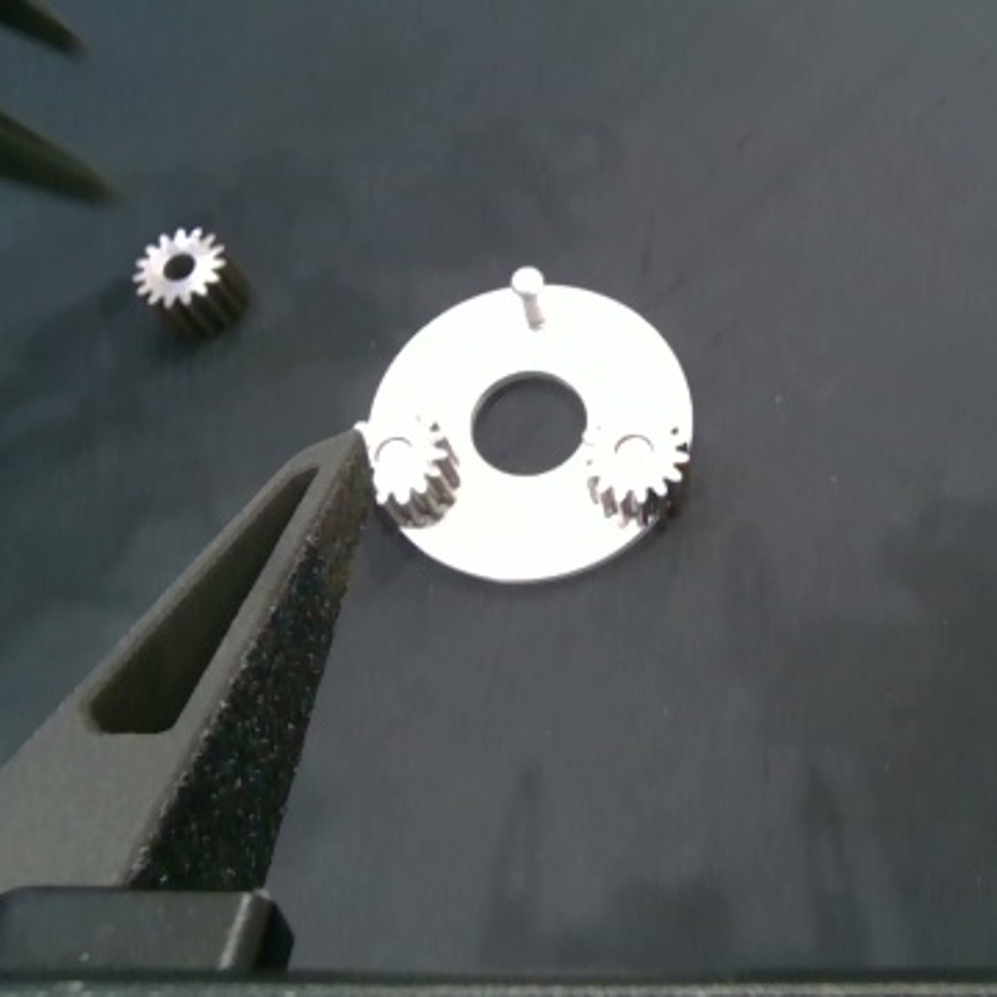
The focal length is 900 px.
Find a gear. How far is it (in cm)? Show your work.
Location: (192, 289)
Opposite edges: (159, 310), (224, 258)
Apparent size = √((224 - 159)² + (310 - 258)²) = 83 px
Physical size ≈ 3.6 cm
Distance from the camera = focal length · physical size / apparent size = 900 · 3.6 / 83 = 39.0 cm
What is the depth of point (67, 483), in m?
0.392
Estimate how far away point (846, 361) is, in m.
0.393
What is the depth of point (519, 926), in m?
0.314
